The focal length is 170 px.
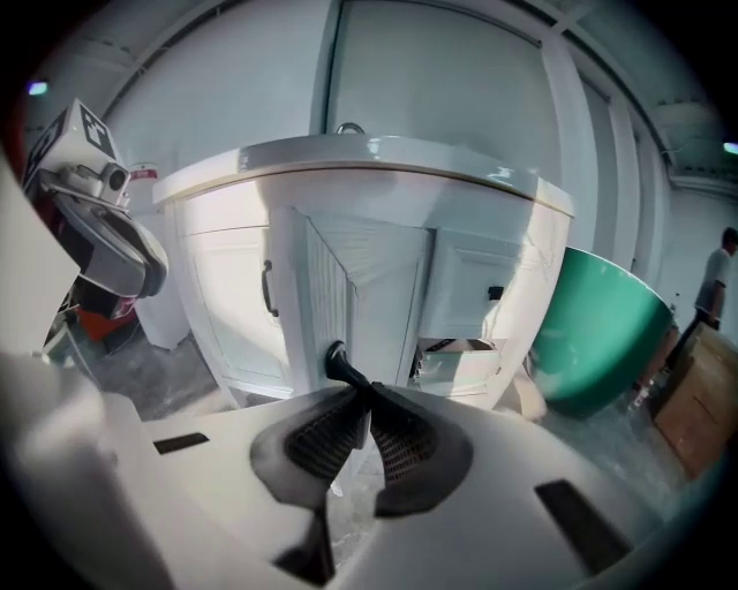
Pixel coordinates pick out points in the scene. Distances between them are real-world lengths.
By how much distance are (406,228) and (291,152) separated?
223 mm

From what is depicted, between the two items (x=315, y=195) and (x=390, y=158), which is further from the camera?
(x=315, y=195)

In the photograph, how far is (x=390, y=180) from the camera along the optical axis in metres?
0.247

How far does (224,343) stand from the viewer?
0.390 meters

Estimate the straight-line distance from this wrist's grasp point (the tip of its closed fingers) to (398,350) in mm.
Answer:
283

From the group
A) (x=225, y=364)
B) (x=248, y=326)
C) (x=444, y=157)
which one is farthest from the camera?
(x=225, y=364)

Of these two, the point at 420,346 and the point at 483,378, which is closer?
the point at 420,346

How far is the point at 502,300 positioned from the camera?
1.016 feet

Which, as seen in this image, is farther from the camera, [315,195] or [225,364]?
[225,364]

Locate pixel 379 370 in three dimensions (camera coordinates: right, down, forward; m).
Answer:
(0.025, 0.180, 0.395)

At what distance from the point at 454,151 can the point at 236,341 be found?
0.619m

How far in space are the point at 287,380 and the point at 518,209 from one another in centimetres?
66.6

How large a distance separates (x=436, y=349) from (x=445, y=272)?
19.3cm

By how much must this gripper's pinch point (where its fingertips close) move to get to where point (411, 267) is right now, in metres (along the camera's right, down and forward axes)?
(0.080, -0.101, 0.193)

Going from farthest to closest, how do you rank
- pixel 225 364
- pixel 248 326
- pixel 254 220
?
1. pixel 225 364
2. pixel 248 326
3. pixel 254 220

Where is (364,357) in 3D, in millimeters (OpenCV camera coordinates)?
(-10, 142, 381)

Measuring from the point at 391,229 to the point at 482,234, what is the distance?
0.164 metres

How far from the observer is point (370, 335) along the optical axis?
1.174 ft

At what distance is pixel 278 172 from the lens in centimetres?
23.9

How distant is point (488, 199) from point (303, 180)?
0.316 metres

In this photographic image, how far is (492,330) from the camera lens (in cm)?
33.7

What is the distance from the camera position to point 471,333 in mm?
343

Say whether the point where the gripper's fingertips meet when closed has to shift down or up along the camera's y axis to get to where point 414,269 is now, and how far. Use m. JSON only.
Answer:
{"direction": "up", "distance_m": 0.099}

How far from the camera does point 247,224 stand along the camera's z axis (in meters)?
0.276

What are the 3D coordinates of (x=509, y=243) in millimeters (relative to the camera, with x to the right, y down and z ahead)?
(261, -96, 268)

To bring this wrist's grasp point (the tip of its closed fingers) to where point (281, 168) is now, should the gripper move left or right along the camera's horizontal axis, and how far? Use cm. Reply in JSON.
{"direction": "left", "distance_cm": 13.7}

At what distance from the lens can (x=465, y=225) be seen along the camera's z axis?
26.6cm
